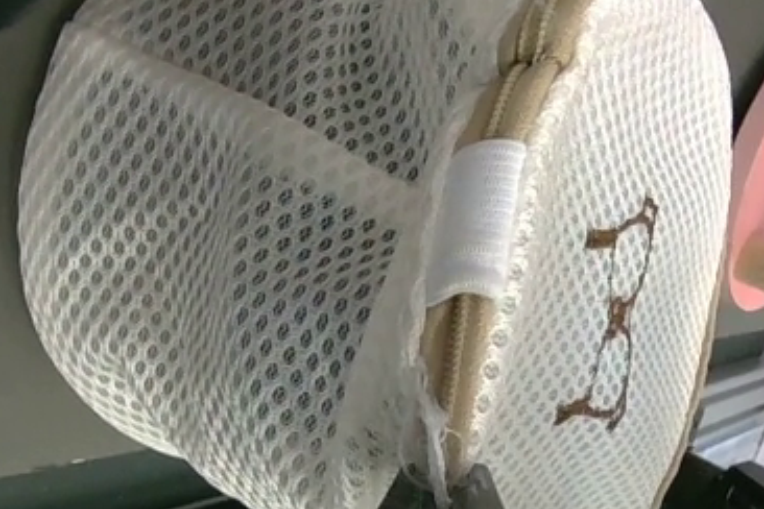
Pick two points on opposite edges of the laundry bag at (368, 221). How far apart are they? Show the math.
True size ≈ 18.1 cm
Opposite edges: (25, 153), (717, 291)
Size in the image = √((717 − 25)² + (291 − 153)²) = 706 px
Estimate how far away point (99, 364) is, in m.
0.197
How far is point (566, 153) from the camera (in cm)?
15.1
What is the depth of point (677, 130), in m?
0.184
